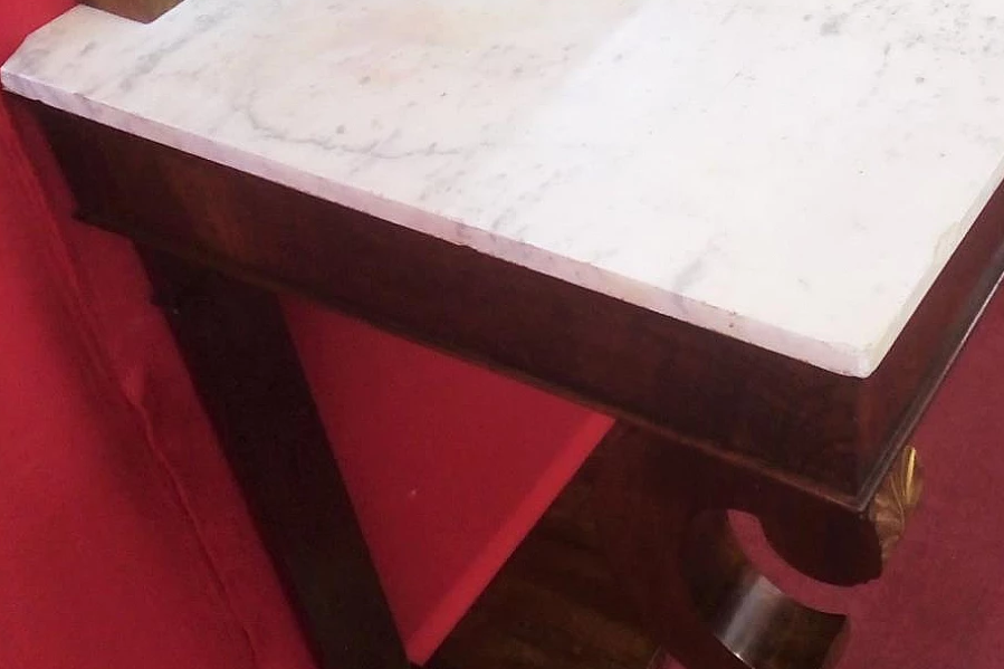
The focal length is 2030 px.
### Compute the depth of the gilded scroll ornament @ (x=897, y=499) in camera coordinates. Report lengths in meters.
1.48 meters or so.

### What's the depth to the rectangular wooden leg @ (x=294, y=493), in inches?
The camera is 77 inches from the rectangular wooden leg @ (x=294, y=493).

